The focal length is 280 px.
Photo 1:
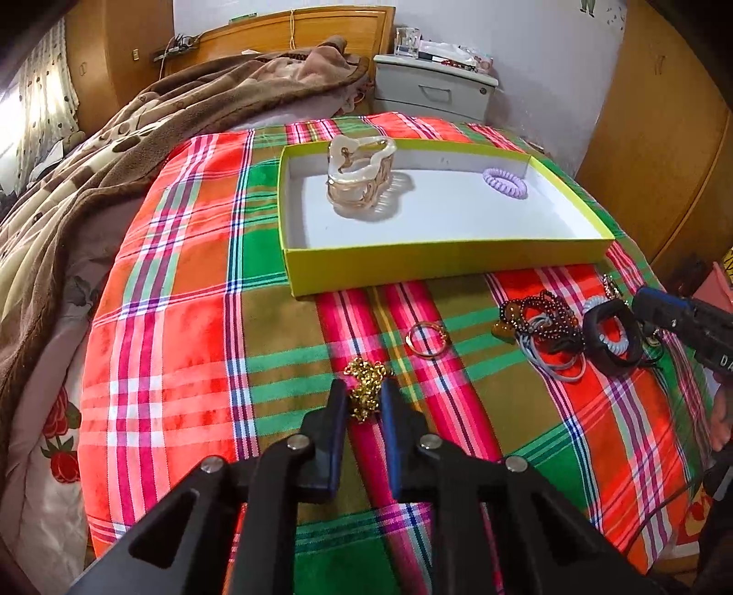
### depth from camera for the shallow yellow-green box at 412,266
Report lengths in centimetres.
15.2cm

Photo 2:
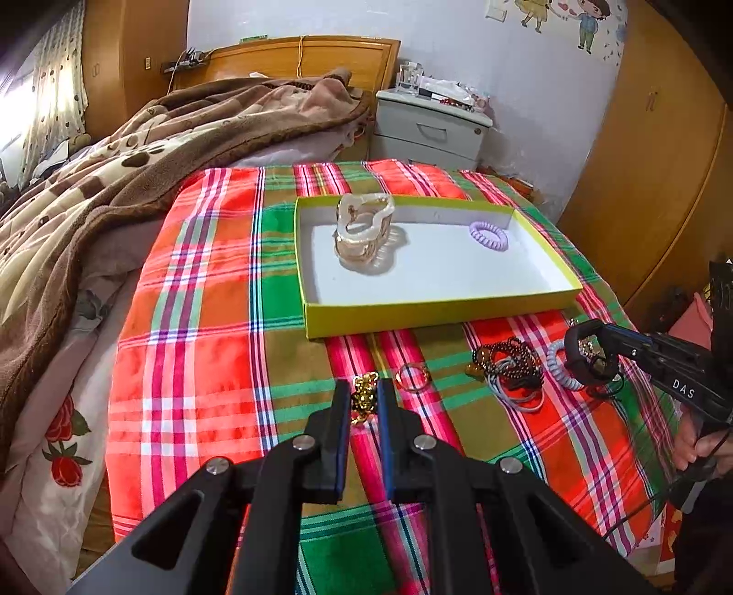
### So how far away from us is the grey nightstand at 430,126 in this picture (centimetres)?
77.5cm

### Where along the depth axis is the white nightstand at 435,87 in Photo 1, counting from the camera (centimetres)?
65.8cm

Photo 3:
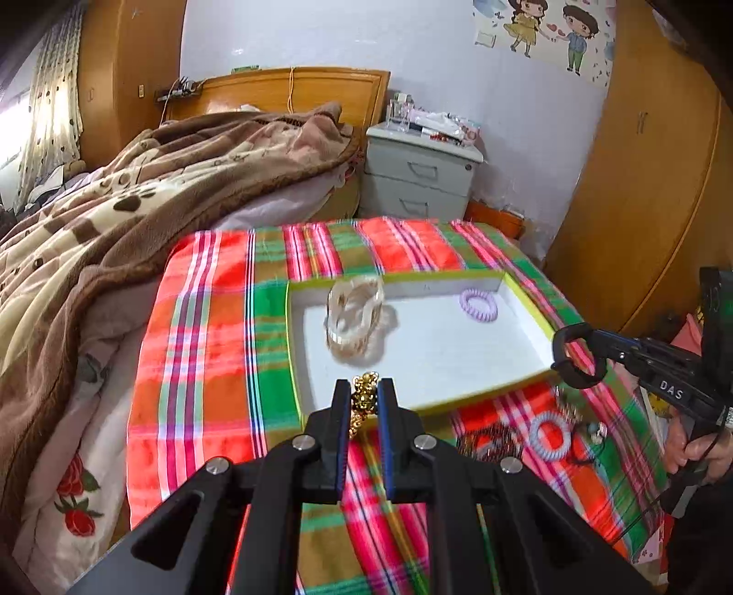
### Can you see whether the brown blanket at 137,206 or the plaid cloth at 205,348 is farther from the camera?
The brown blanket

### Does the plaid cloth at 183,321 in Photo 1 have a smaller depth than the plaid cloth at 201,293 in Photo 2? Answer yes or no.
Yes

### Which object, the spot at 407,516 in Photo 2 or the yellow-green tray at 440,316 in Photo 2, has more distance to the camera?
The yellow-green tray at 440,316 in Photo 2

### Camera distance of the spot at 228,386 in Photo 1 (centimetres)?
12.4cm

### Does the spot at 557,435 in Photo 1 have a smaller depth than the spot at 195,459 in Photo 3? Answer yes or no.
Yes

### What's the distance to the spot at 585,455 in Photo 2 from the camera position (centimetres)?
15.0cm

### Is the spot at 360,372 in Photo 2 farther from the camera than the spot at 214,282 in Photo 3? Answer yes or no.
No

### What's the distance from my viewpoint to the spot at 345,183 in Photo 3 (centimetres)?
88.7cm

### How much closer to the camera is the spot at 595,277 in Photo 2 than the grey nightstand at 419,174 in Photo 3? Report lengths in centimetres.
55.3cm

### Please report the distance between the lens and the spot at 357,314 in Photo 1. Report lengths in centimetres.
15.3cm

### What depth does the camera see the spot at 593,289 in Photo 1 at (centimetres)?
18.2cm

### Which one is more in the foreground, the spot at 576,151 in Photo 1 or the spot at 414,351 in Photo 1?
The spot at 414,351 in Photo 1

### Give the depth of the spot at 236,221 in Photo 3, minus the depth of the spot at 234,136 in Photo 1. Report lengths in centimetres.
18.4cm

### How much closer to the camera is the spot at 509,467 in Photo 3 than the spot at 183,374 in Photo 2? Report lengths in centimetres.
10.0cm

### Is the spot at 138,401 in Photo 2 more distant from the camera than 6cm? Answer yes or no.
Yes

